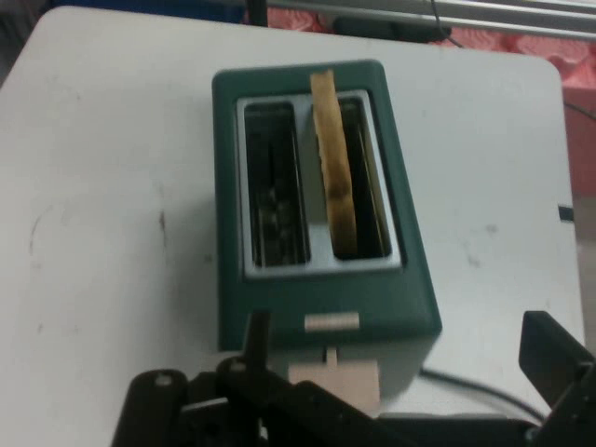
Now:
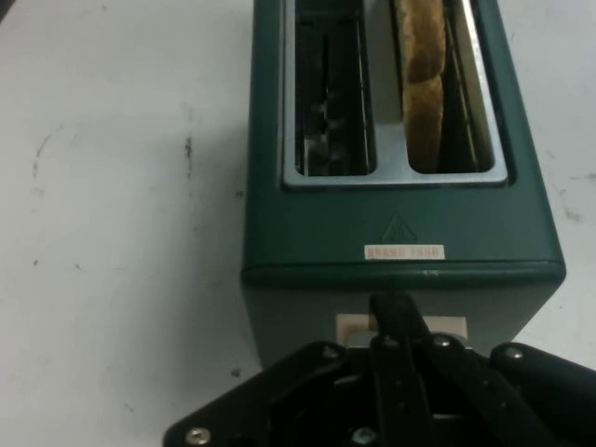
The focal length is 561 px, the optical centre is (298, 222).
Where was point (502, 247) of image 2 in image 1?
[397, 315]
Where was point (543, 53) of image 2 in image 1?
[448, 126]
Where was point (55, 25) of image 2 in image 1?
[36, 114]
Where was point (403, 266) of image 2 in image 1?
[331, 333]
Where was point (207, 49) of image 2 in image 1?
[172, 132]
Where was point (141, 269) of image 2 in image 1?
[128, 329]
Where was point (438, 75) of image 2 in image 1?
[349, 194]
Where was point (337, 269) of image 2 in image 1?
[286, 338]
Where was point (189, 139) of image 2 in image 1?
[162, 214]
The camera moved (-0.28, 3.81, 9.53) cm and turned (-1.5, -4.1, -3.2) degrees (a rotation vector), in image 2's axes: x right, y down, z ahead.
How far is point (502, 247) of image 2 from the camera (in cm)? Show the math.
Match in image 1: (397, 315)
Lens distortion: small
With the camera's turn undone = (397, 315) rotated by (1.5, 4.1, 3.2) degrees = (433, 308)
Shift in x = 433 - 502 = -69 px
Pixels from centre = 433 - 298 = 135 px
Depth = (focal length · move right - pixels from centre · move ahead) / shift = (561 · (-0.28) - 135 · 9.53) / (-69) = (-157.08 - 1286.55) / (-69) = -1443.63 / (-69) = 20.9 cm
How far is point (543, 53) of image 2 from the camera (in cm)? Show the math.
Match in image 1: (448, 126)
Lens distortion: small
With the camera's turn undone = (448, 126) rotated by (1.5, 4.1, 3.2) degrees = (498, 118)
Shift in y = 118 - 53 = 65 px
Pixels from centre = 118 - 222 = -104 px
Depth = (focal length · move down - pixels from centre · move ahead) / shift = (561 · 3.81 - (-104) · 9.53) / 65 = (2137.41 - (-991.12)) / 65 = 3128.53 / 65 = 48.1 cm
